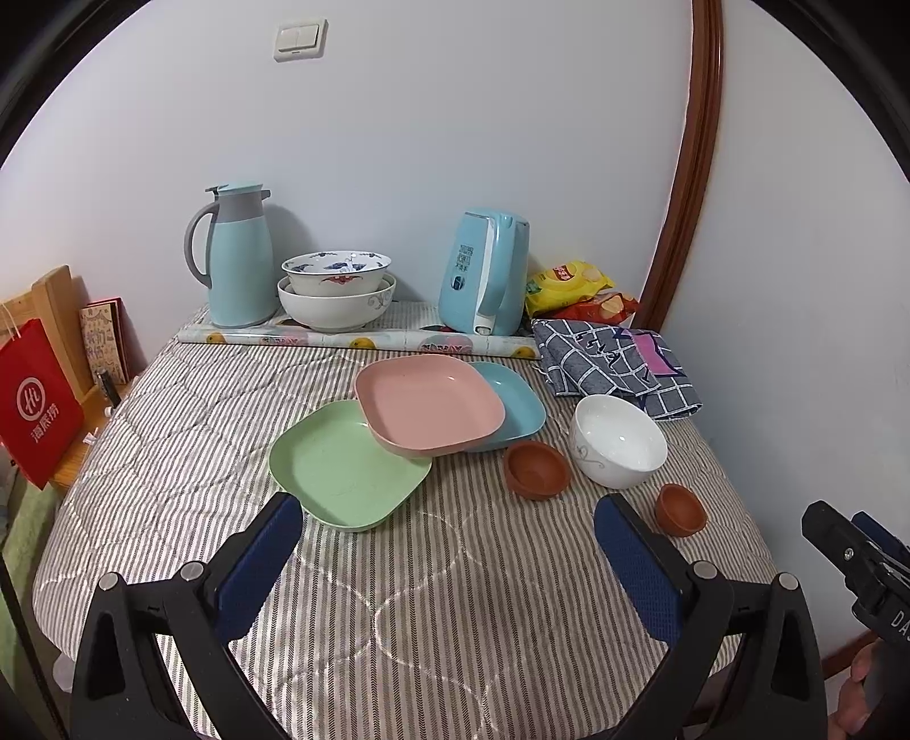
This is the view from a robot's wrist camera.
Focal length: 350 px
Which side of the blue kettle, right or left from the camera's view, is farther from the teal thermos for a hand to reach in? right
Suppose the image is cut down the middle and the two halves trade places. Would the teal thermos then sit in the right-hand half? yes
